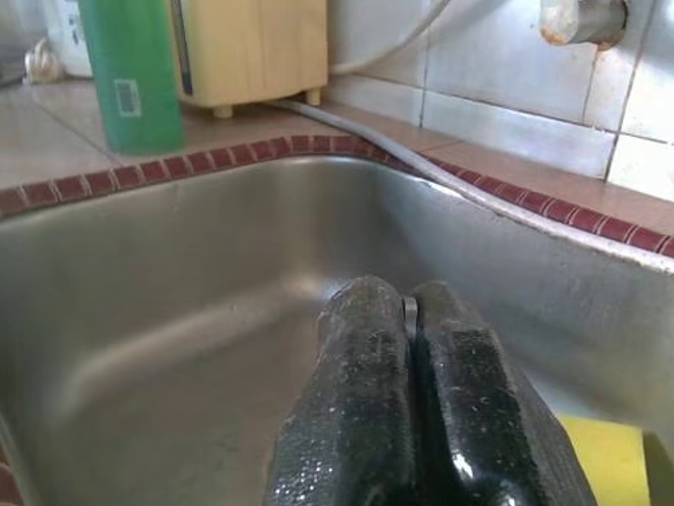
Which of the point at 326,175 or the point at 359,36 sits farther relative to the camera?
the point at 359,36

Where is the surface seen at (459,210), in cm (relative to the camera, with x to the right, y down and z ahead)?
(9.2, -3.2, 39.9)

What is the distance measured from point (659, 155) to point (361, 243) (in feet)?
0.795

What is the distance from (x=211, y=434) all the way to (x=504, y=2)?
0.398 metres

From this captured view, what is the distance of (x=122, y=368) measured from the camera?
42.7 cm

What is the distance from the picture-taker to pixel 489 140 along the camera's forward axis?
0.468 meters

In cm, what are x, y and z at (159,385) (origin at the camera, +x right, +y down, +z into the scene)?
(-13.9, 10.4, 42.7)

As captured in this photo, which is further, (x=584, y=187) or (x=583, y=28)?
(x=584, y=187)

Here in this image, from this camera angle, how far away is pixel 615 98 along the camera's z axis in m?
0.379

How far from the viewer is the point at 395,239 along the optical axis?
0.462m

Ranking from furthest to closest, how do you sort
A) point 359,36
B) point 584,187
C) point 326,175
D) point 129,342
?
point 359,36 → point 326,175 → point 129,342 → point 584,187

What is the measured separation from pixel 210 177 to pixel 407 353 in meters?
0.396

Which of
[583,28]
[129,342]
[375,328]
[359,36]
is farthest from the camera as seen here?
[359,36]

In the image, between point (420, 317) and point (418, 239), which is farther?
point (418, 239)

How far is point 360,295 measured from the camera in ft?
0.279

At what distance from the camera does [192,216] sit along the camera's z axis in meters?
0.442

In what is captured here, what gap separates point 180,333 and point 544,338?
0.944 feet

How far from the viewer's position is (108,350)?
424 mm

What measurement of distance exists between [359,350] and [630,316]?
0.305 metres

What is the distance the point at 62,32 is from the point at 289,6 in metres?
0.342

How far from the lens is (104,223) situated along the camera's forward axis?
399 millimetres

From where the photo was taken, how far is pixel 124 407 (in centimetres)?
40.7

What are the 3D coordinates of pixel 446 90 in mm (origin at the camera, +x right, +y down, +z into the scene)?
(100, -148, 492)
